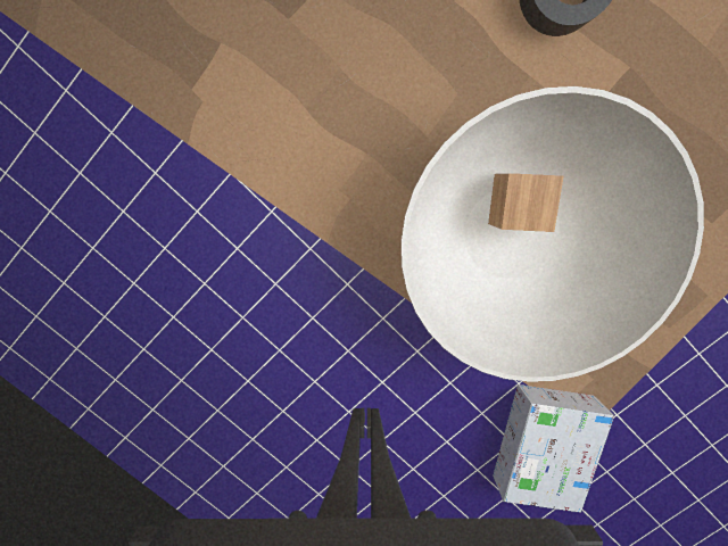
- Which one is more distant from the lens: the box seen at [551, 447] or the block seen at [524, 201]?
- the box
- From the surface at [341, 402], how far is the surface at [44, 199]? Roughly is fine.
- ~27 centimetres
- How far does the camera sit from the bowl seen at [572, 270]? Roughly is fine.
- ~28 centimetres
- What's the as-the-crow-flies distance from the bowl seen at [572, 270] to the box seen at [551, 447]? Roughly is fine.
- ~14 centimetres
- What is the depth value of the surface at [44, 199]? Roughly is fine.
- ~29 centimetres
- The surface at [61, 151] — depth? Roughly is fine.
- ~28 centimetres
